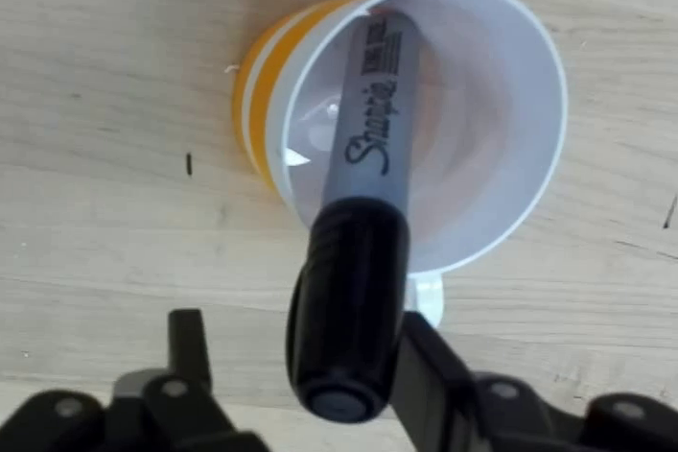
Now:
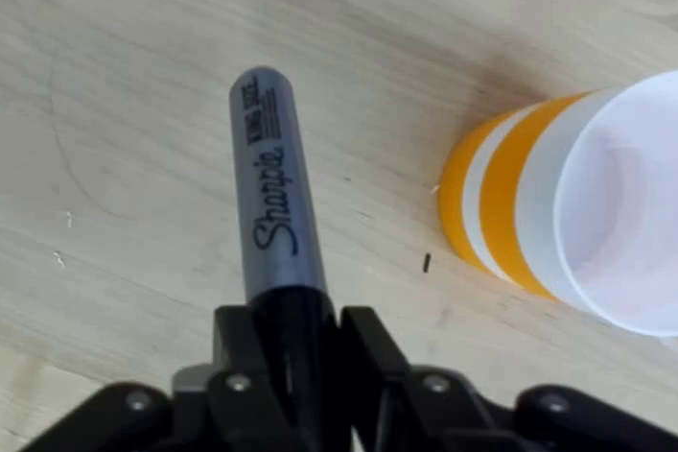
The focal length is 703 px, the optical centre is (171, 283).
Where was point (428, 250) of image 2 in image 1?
[187, 151]
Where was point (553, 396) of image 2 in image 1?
on the gripper
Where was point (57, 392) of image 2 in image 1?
out of view
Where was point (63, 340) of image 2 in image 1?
out of view
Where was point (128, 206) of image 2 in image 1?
out of view
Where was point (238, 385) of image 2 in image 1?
on the gripper
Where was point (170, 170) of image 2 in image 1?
out of view
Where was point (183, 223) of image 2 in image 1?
out of view
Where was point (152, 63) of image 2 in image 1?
out of view
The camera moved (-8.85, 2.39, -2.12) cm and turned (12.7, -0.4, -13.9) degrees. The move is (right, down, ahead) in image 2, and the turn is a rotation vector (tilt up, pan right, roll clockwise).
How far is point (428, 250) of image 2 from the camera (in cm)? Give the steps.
In image 1: (187, 151)
Lens distortion: small
Without the rotation = (187, 151) rotated by (-12.7, 0.4, 13.9) degrees = (204, 315)
Parallax in x = 204 - 428 = -224 px
Pixels from centre = 204 - 171 = 33 px
Depth = (focal length * move right - pixels from centre * move ahead) / parallax = (703 * (-8.85) - 33 * (-2.12)) / (-224) = (-6221.55 - (-69.96)) / (-224) = -6151.59 / (-224) = 27.5 cm
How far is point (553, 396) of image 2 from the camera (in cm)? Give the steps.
In image 1: it moves with the camera, so can't triangulate
Depth by eye ≈ 12.3 cm
